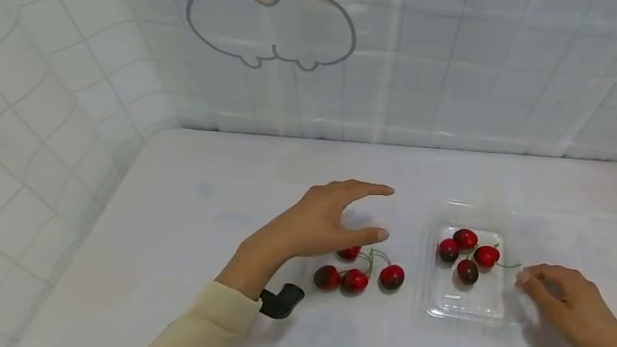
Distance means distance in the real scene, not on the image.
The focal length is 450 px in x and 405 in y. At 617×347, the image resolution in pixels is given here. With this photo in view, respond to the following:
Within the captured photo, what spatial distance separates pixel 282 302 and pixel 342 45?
1.133ft

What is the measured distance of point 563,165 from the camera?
2.229 feet

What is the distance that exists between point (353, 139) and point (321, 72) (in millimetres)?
165

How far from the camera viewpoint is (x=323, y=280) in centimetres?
59.5

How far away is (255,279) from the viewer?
0.458 meters

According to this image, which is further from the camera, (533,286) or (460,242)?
(460,242)

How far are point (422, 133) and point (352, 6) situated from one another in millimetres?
275

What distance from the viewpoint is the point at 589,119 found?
0.603 metres

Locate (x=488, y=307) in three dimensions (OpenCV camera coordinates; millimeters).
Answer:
(228, 192, 558)

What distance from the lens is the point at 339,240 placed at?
1.579ft

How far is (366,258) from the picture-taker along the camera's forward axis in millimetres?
614

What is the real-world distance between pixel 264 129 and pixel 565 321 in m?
0.542

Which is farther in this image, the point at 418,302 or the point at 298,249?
the point at 418,302

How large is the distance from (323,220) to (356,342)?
0.597ft

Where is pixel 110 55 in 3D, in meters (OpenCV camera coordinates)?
(-0.259, -0.177, 0.650)

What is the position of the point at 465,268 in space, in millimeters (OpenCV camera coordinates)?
(199, 136, 559)

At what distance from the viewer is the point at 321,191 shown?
0.554 meters

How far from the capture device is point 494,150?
2.313 feet

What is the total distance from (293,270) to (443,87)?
340 mm

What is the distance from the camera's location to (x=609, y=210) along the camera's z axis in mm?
613
